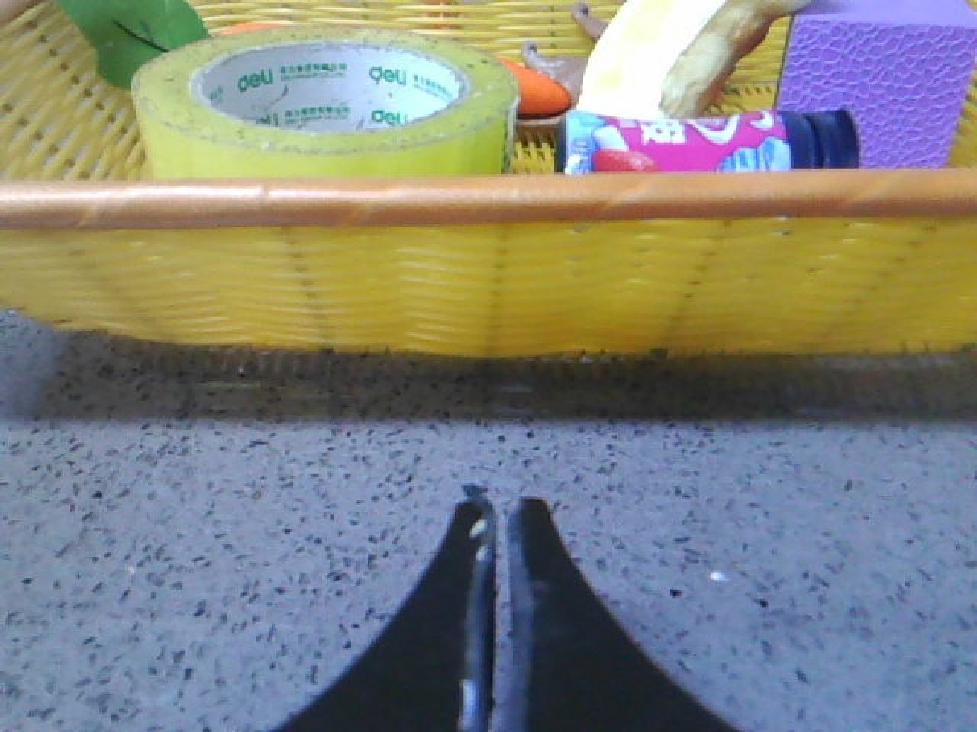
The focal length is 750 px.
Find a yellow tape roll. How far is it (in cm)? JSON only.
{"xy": [330, 104], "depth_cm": 26.8}
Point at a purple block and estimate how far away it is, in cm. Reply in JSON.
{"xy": [886, 84], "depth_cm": 26.3}
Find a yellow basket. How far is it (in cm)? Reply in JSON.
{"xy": [489, 284], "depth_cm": 16.7}
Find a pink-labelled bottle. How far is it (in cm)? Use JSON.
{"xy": [696, 141], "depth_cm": 20.9}
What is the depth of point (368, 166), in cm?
18.7
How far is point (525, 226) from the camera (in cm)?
14.7
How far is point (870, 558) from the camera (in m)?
0.166
